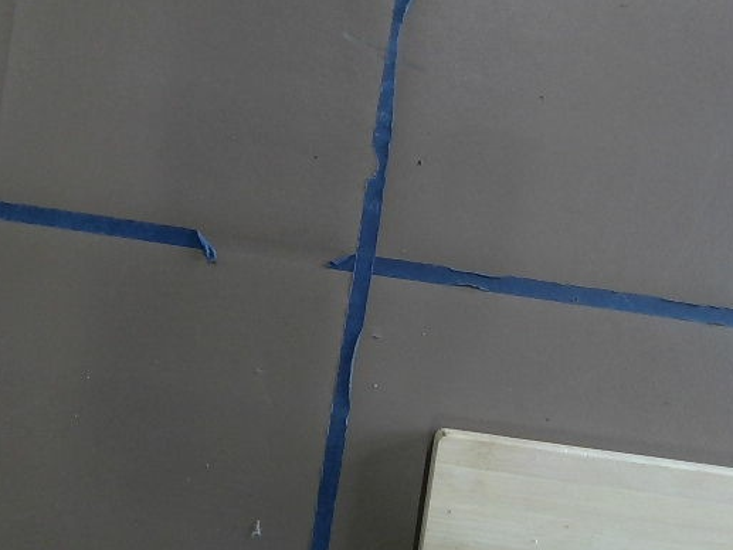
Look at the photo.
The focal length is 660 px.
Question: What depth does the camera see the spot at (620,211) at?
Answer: 0.351 m

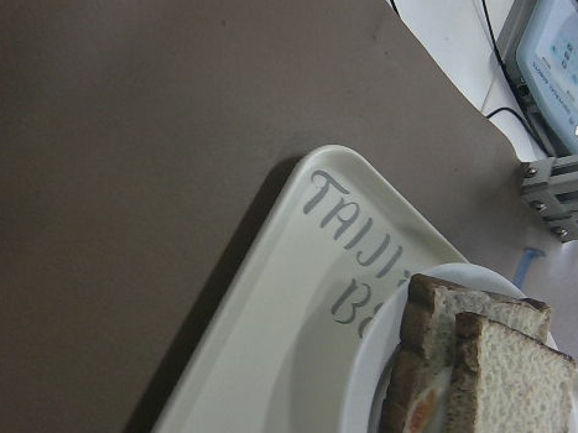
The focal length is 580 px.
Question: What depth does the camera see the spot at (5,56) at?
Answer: 0.234 m

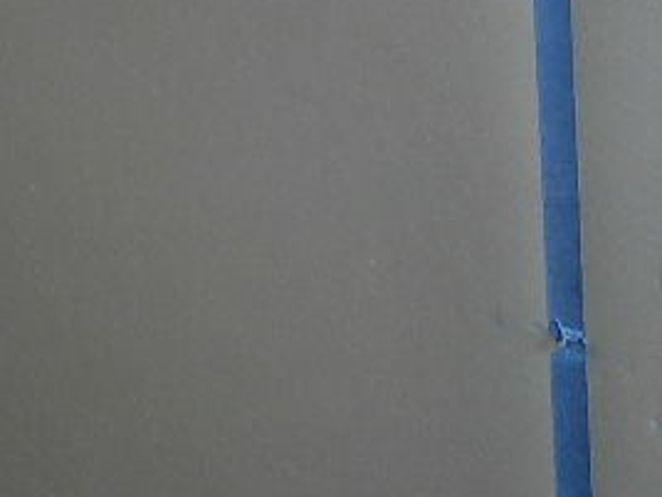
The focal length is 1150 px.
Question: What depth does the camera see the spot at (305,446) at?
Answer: 0.329 m

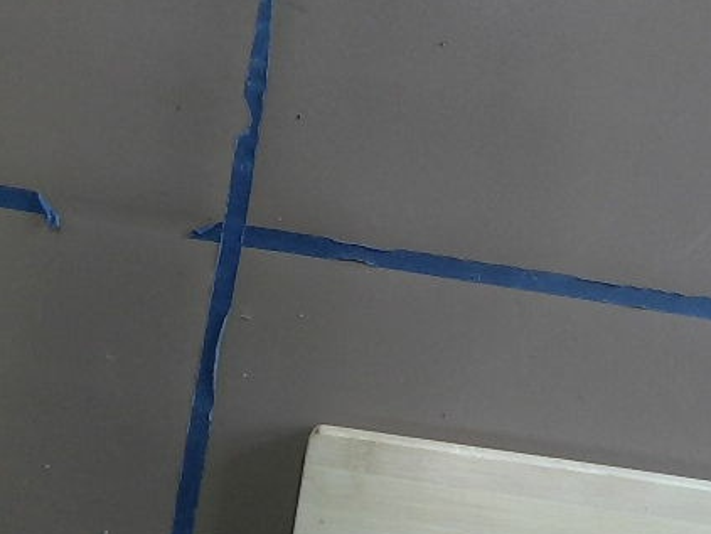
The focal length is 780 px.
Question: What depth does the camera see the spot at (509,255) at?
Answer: 0.360 m

